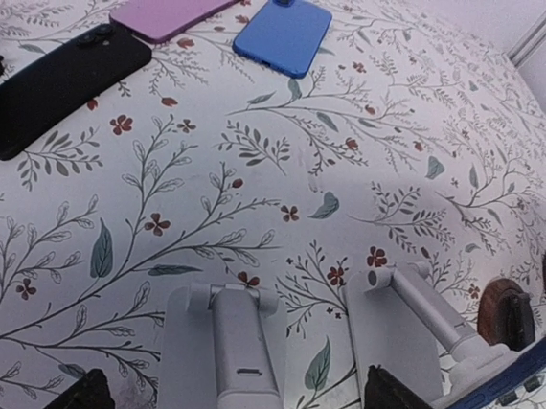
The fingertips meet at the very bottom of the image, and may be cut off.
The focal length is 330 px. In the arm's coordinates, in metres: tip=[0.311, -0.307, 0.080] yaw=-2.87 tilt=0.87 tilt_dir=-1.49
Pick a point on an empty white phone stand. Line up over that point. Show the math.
Empty white phone stand: at (232, 356)
Where the gripper would land: (237, 390)
Offset right in the image ≈ 0.001 m
Offset up in the image ≈ 0.011 m
Image right, in the arm's axes = (cos(yaw), sin(yaw)) = (cos(-2.87), sin(-2.87)) = (-0.963, -0.268)
Image up, in the arm's axes = (-sin(yaw), cos(yaw)) = (0.268, -0.963)
Move = offset right × image right + offset up × image up = 0.001 × (-0.963, -0.268) + 0.011 × (0.268, -0.963) = (0.002, -0.011) m
New position = tip + move = (0.311, -0.307) + (0.002, -0.011) = (0.313, -0.318) m
Distance to move = √(0.002² + (-0.011)²) = 0.011 m
Lined up before the move (within 0.02 m)? 0.011 < 0.02, so yes
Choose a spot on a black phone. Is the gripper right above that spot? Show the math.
Black phone: at (57, 81)
Where the gripper would land: (237, 390)
Offset right in the image ≈ -0.125 m
Offset up in the image ≈ 0.194 m
Image right, in the arm's axes = (cos(yaw), sin(yaw)) = (cos(-2.87), sin(-2.87)) = (-0.963, -0.268)
Image up, in the arm's axes = (-sin(yaw), cos(yaw)) = (0.268, -0.963)
Move = offset right × image right + offset up × image up = -0.125 × (-0.963, -0.268) + 0.194 × (0.268, -0.963) = (0.172, -0.153) m
New position = tip + move = (0.311, -0.307) + (0.172, -0.153) = (0.483, -0.460) m
Distance to move = √(0.172² + (-0.153)²) = 0.230 m
Lined up (within 0.02 m)? 0.230 ≥ 0.02, so no
